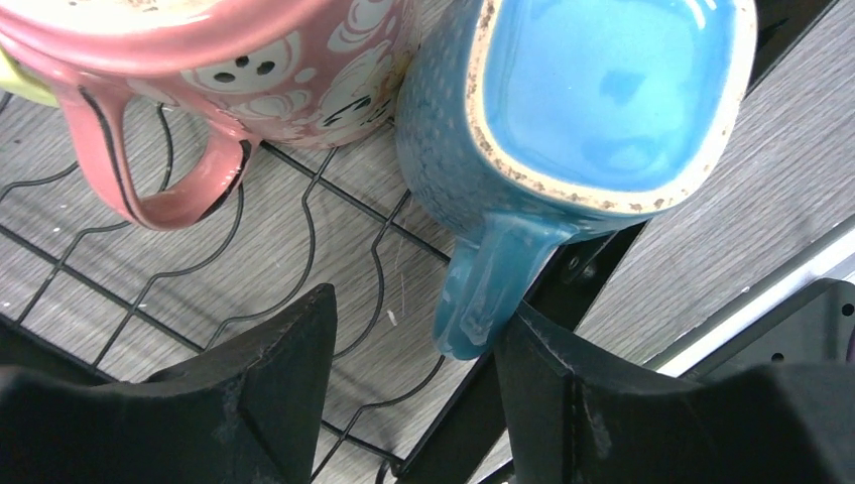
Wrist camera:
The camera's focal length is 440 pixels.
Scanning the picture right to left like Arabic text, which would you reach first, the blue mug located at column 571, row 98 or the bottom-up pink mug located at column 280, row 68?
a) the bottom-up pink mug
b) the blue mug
b
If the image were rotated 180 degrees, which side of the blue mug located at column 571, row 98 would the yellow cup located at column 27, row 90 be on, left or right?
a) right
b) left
a
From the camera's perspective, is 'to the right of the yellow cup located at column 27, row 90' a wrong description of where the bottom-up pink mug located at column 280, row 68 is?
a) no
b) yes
a
